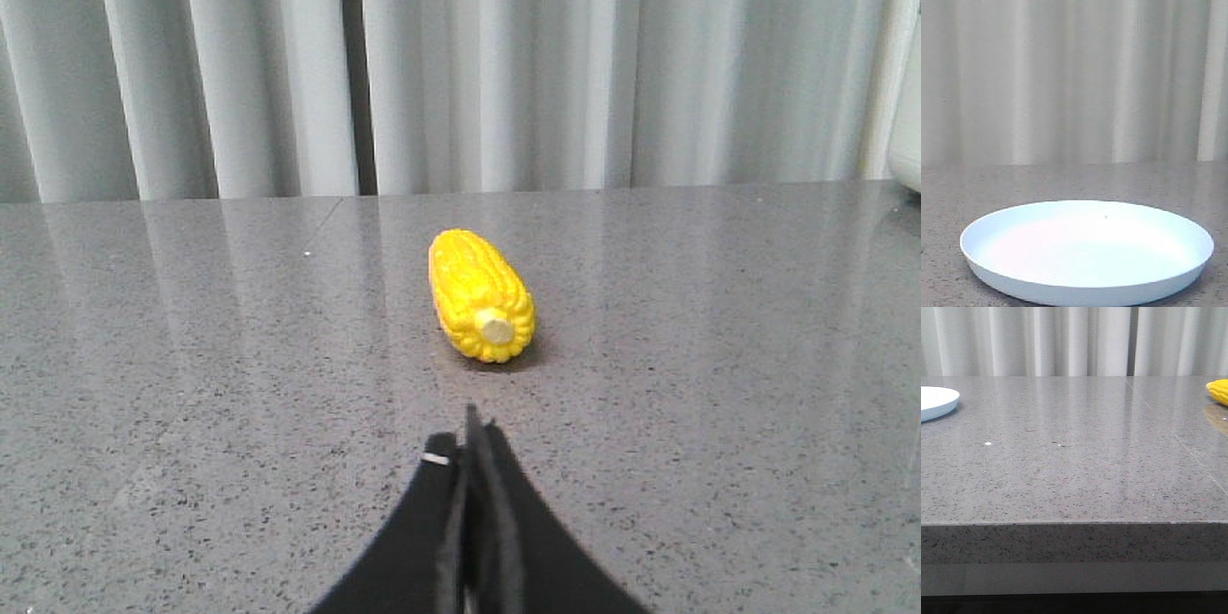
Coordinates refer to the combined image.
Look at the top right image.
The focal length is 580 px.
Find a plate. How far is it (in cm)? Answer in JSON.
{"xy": [1085, 252], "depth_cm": 45.8}
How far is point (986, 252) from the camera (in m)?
0.453
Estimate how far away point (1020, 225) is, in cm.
49.9
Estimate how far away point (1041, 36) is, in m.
0.712
